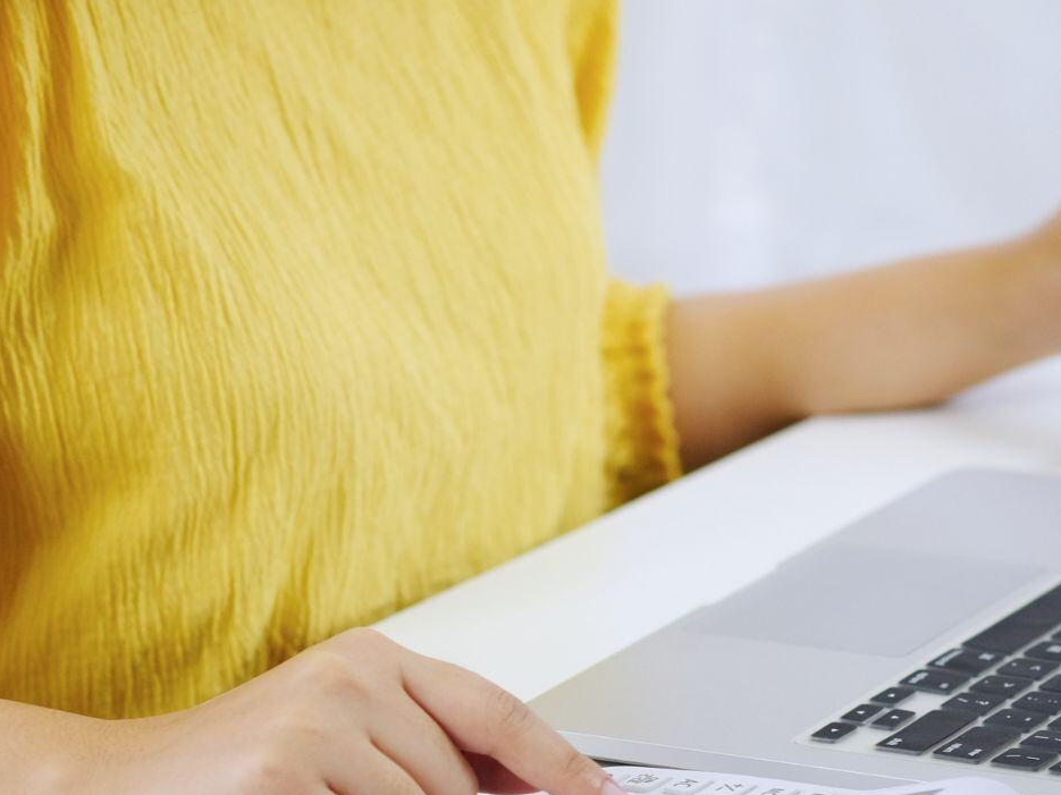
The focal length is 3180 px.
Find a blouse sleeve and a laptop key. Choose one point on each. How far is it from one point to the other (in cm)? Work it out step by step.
Blouse sleeve: pixel (637, 390), depth ≈ 132.2 cm
Laptop key: pixel (1047, 610), depth ≈ 98.8 cm
Offset in the image plane ≈ 15.3 cm
Depth offset = 132.2 - 98.8 = 33.4 cm
Distance = √(offset in the image plane² + depth offset²) = √(15.3² + 33.4²) = 36.7 cm
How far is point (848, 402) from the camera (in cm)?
130.0
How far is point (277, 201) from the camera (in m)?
1.040
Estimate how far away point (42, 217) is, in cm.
97.4
